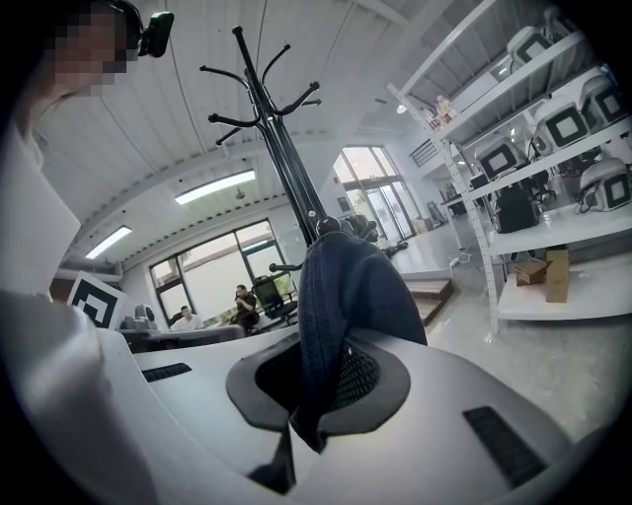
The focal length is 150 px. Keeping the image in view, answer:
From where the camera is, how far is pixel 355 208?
183.85 inches

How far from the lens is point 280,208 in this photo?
12.438ft

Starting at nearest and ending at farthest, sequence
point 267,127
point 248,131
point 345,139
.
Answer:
point 267,127
point 248,131
point 345,139

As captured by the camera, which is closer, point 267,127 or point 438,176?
point 267,127

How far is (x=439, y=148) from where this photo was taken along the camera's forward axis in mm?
663

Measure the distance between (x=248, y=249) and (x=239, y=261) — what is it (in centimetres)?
40.3

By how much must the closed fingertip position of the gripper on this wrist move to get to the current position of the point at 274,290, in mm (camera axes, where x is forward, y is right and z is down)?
(2751, -932, 731)

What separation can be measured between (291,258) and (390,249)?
2832 mm

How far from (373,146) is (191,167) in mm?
6618

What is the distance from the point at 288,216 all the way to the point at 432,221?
17.015 ft

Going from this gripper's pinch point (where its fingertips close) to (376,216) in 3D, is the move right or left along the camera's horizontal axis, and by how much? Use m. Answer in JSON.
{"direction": "right", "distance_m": 1.910}

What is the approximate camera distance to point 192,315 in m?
2.193

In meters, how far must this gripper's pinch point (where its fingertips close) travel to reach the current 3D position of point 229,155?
2.249

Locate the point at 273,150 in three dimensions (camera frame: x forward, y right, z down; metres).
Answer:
(0.263, -0.098, -0.206)

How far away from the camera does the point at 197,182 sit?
1.893m

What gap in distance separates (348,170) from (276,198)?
2906 mm

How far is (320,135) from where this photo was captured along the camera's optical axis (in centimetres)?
210.3

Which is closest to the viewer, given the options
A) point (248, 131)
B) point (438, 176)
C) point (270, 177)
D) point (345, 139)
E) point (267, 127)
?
point (267, 127)

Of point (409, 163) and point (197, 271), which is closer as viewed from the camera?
point (197, 271)

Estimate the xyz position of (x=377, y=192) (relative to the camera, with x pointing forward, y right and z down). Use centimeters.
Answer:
(507.0, 207.3, -214.7)

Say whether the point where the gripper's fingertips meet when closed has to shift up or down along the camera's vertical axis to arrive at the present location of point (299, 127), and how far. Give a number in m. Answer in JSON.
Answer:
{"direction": "up", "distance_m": 1.909}

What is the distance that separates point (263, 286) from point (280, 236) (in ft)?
3.719

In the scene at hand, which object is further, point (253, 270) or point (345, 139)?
point (253, 270)

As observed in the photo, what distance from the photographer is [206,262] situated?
3.262 meters

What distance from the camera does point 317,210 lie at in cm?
24.2

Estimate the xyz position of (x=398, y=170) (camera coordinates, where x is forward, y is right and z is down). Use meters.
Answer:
(5.306, 3.184, -3.352)

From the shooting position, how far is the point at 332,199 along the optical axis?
14.006 feet
